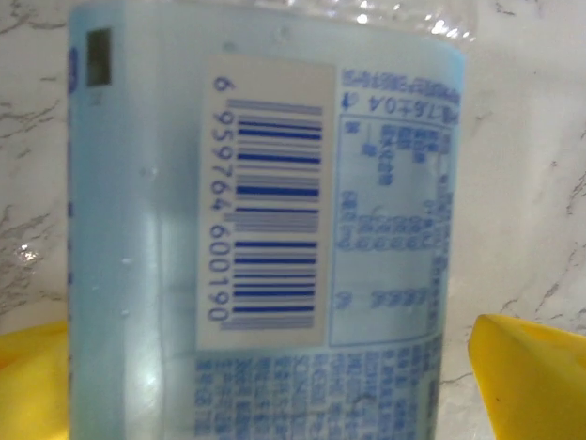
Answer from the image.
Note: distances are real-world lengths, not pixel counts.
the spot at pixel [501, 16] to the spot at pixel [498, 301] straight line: 3in
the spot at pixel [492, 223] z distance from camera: 4in
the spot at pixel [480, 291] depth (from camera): 4in
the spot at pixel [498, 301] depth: 5in
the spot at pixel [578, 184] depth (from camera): 5in
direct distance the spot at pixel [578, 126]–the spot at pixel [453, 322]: 3in
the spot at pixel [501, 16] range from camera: 4in
